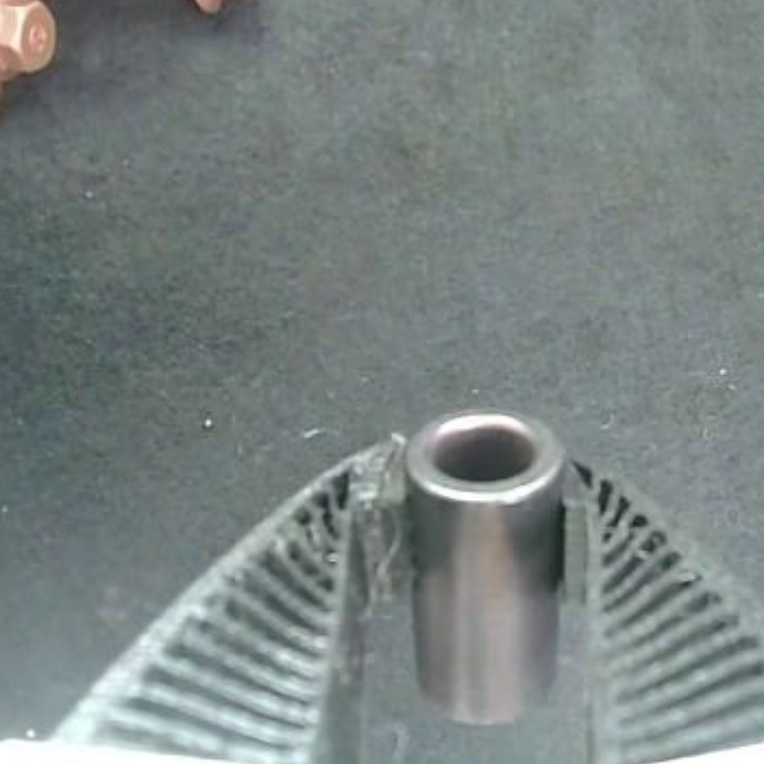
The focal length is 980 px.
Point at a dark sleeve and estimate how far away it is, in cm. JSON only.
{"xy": [486, 577], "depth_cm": 12.0}
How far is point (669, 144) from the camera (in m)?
0.24
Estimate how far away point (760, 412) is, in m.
0.23
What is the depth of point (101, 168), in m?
0.23
